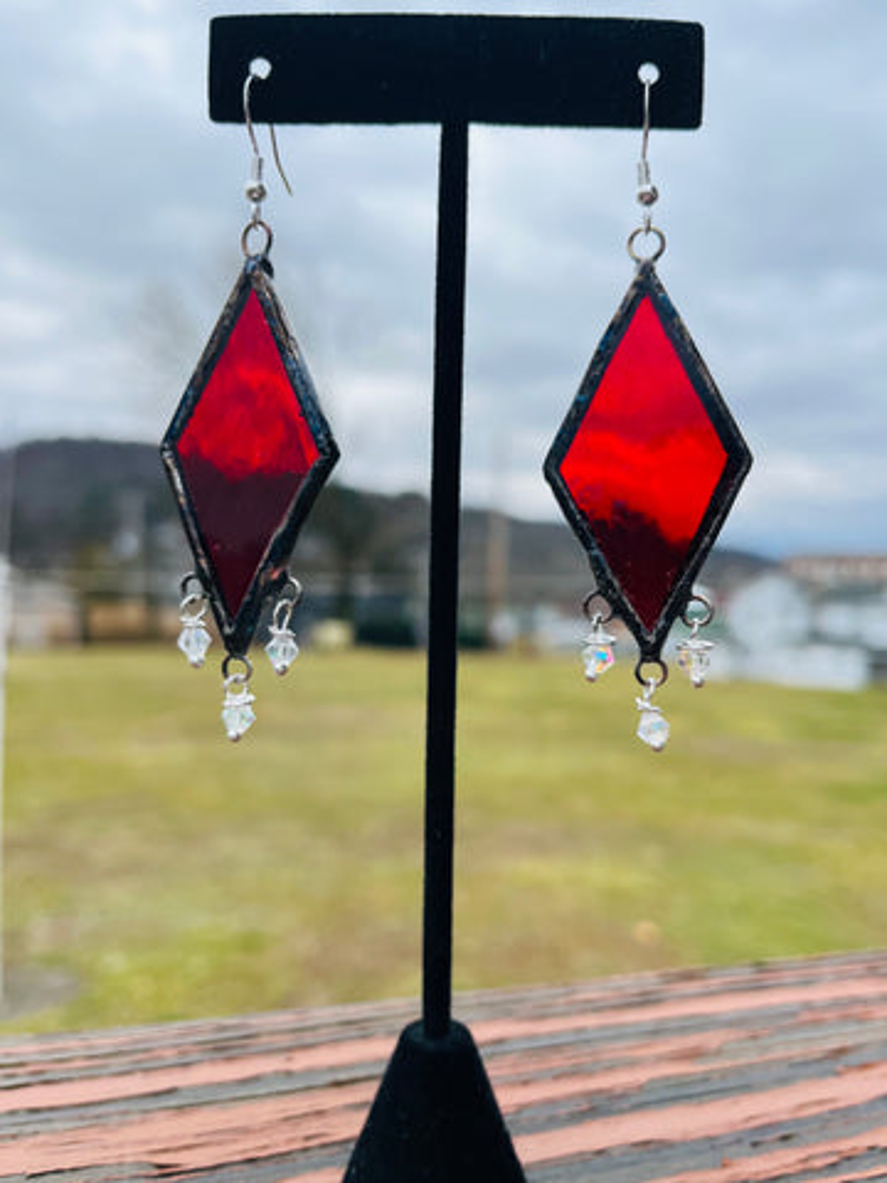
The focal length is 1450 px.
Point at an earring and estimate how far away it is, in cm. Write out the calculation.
Location: (649, 467)
Edges: (644, 67), (654, 748)
Apparent span = sqrt((654 - 644)^2 + (748 - 67)^2) = 681 px
Real span ≈ 8.9 cm
Depth = focal length * real span / apparent span = 1450 * 8.9 / 681 = 19.0 cm
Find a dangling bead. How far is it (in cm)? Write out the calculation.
Location: (284, 629)
Edges: (279, 674), (291, 577)
Apparent span = sqrt((291 - 279)^2 + (674 - 577)^2) = 98 px
Real span ≈ 1.2 cm
Depth = focal length * real span / apparent span = 1450 * 1.2 / 98 = 17.8 cm
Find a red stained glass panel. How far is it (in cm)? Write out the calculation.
Location: (644, 464)
Edges: (646, 296), (646, 627)
Apparent span = 627 - 296 = 331 px
Real span ≈ 4.3 cm
Depth = focal length * real span / apparent span = 1450 * 4.3 / 331 = 18.8 cm
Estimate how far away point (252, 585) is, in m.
0.190
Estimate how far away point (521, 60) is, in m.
0.195
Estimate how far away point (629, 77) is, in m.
0.195
